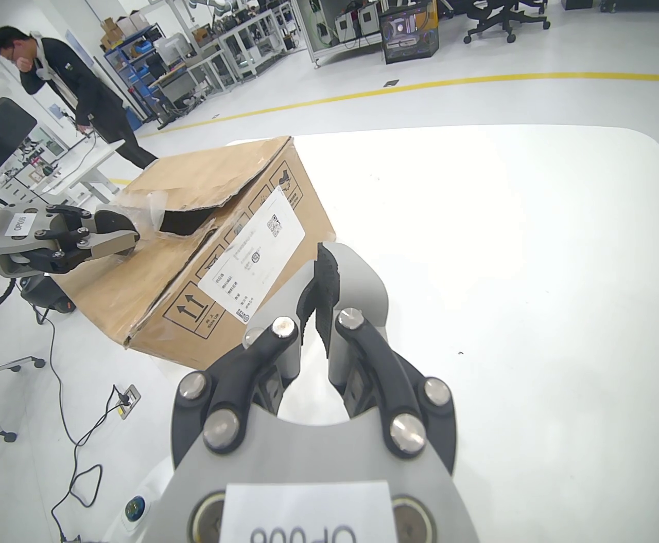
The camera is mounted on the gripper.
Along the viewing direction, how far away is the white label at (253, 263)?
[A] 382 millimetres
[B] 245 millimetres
B
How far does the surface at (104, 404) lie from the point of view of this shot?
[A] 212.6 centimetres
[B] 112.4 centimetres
B
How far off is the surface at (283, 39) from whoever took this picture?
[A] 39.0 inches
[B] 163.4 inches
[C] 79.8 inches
B
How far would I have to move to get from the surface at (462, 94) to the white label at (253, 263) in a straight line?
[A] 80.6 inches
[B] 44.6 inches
A
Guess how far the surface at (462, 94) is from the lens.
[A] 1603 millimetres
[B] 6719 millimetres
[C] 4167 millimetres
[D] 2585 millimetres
A
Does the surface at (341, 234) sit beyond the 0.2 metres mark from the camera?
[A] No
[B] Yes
B
